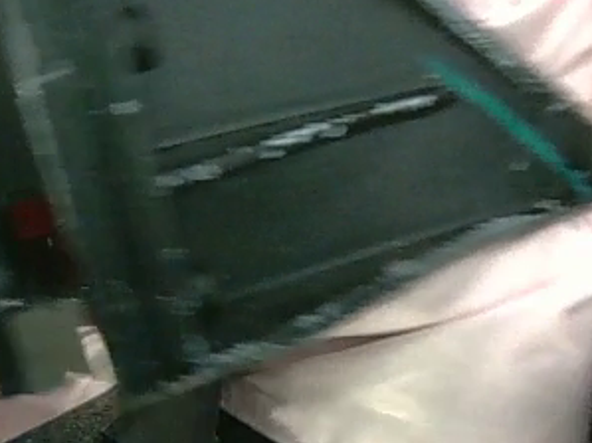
Q1. Let me know the depth of the spot at <6, 24>. (Unit: mm) Answer in JSON.
A1. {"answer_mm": 75}

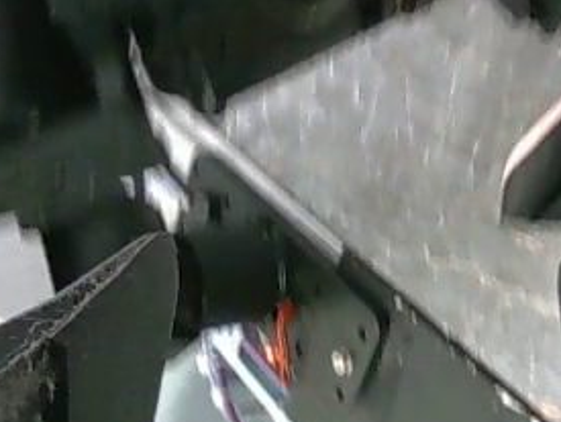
Q2. Let me know the depth of the spot at <64, 9>. (Unit: mm) Answer in JSON.
A2. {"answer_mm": 187}

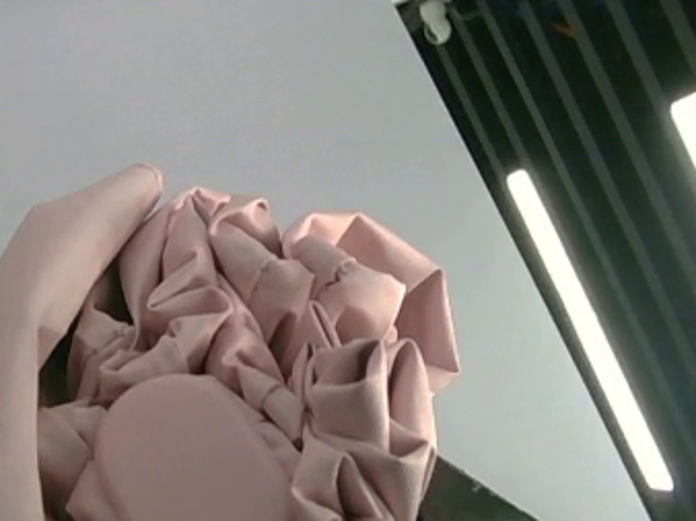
Q3. Let me know the depth of the spot at <287, 429>. (Unit: mm) Answer in JSON.
A3. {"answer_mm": 91}

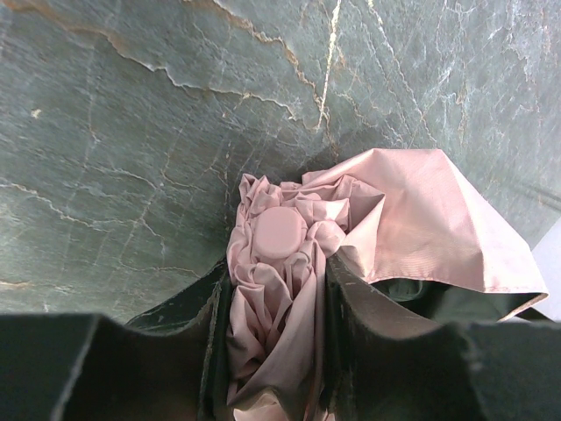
Q4. Let me know the depth of the spot at <202, 397>. (Unit: mm) Answer in JSON.
A4. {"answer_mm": 73}

